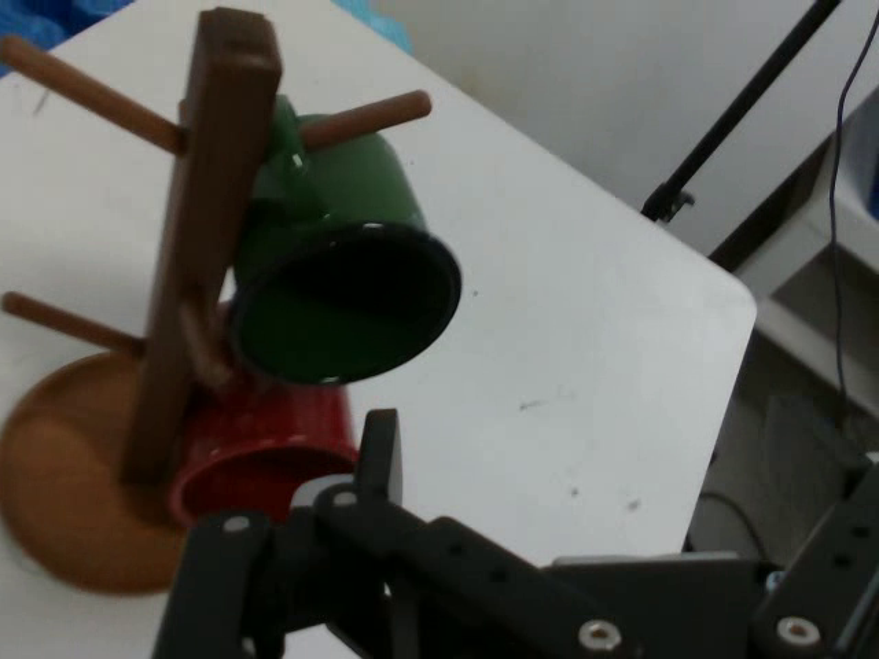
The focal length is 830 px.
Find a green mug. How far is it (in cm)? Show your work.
Location: (349, 288)
Edge pixels: (317, 382), (384, 142)
Size in the image = √((384 - 317)² + (382 - 142)²) = 249 px
Real size ≈ 9.8 cm
Depth = focal length × real size / size in the image = 830 × 9.8 / 249 = 32.7 cm
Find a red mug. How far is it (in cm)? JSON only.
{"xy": [257, 440], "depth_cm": 36.8}
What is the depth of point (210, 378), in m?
0.271
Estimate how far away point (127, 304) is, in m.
0.521
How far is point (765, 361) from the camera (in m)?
1.476
